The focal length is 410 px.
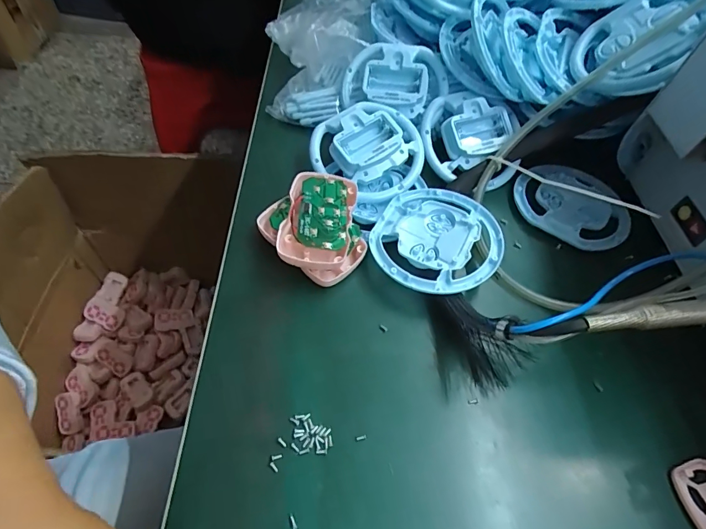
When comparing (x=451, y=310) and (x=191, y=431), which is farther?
(x=451, y=310)

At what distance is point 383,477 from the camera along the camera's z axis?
260 mm

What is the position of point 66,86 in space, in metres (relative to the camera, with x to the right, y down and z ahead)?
(-1.028, -0.639, 1.427)

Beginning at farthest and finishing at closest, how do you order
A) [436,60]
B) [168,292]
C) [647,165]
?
1. [168,292]
2. [436,60]
3. [647,165]

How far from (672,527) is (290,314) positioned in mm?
279

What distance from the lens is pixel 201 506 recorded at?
0.24 metres

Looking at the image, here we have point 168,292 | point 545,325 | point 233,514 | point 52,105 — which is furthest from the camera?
point 52,105

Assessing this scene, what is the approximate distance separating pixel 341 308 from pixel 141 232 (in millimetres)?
747

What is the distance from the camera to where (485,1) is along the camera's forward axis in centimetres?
39.7

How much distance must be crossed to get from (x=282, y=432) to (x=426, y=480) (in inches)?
3.76

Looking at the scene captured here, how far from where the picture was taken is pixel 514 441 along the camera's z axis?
28.2cm

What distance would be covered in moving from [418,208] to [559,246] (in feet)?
0.44

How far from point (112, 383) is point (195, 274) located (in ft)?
1.03

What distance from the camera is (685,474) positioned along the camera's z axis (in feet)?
0.92

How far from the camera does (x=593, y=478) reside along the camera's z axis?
27.7cm

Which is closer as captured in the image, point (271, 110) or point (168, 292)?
point (271, 110)

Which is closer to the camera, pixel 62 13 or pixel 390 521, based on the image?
pixel 390 521

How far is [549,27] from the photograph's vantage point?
0.41 m

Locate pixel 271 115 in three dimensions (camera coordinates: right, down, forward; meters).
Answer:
(-0.089, -0.160, 0.442)

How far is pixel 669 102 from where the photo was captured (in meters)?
0.33

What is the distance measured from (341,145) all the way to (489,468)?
0.921 ft

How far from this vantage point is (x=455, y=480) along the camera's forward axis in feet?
0.87

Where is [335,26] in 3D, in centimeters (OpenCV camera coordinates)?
(-2.1, -26.3, 45.8)
